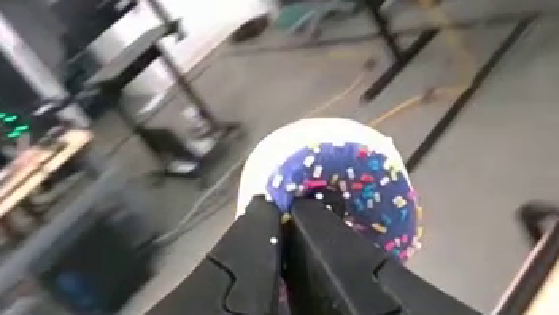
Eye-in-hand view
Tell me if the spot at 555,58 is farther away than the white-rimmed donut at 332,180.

yes

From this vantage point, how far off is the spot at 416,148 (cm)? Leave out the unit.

268.7

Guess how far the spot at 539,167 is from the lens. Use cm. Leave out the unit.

216.3

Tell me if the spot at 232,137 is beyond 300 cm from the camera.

yes

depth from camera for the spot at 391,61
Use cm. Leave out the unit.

359.5

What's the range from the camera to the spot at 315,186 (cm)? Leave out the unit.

10.6

